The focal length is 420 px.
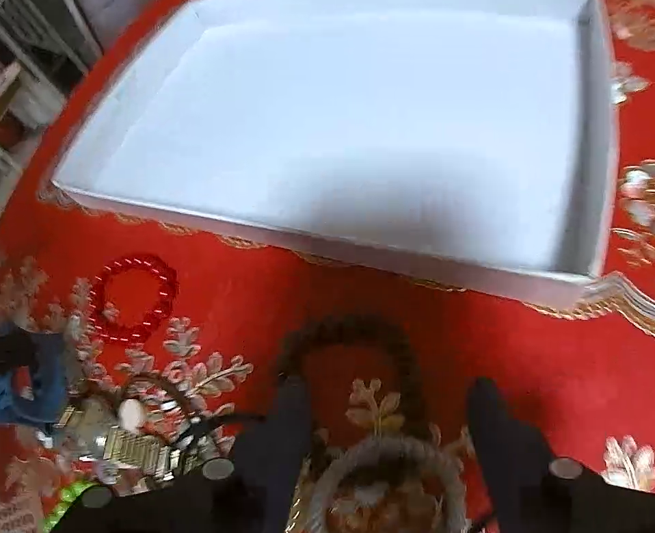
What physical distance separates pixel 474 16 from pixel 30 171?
0.444 metres

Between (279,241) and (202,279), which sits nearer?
(279,241)

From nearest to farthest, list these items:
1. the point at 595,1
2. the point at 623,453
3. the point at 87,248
1. the point at 623,453
2. the point at 595,1
3. the point at 87,248

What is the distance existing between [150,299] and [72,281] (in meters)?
0.086

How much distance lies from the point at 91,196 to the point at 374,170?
174mm

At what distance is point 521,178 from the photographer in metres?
0.172

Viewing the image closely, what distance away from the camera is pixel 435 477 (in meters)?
0.136

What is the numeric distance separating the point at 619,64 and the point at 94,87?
0.486m

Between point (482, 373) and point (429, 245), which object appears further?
point (429, 245)

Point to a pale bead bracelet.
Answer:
[388, 501]

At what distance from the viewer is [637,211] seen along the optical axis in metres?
0.148

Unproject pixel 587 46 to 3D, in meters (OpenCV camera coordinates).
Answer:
(0.149, -0.134, 0.190)

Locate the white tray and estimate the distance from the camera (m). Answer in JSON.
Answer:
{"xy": [596, 235], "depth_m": 0.119}

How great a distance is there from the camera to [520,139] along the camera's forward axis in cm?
18.1

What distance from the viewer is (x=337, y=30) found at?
0.267m

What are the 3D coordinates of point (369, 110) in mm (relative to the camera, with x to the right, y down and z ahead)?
(21, -85, 218)

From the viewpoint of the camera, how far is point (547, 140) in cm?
17.6

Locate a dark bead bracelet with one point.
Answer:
[350, 341]

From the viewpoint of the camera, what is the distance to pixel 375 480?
0.142m

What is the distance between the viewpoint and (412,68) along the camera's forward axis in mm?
224
